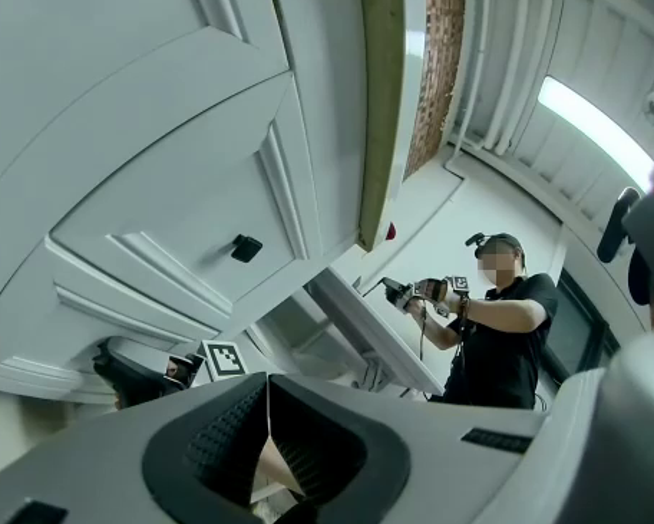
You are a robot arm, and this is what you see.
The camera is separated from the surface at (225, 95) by 11.8 cm.
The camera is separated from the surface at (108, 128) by 7.5 cm.
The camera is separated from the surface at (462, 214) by 156.2 cm.
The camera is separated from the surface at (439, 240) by 146.3 cm.
